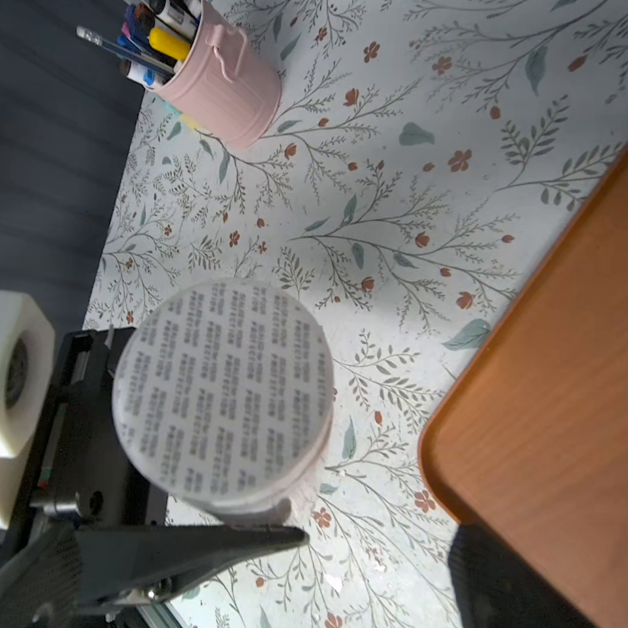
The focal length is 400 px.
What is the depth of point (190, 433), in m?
0.093
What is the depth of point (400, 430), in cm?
30.5
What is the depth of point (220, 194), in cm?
47.9
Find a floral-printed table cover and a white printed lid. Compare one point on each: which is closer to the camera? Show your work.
Floral-printed table cover: at (473, 84), depth: about 30.5 cm
White printed lid: at (222, 383), depth: about 9.9 cm
Depths: 9.9 < 30.5
Closer: white printed lid
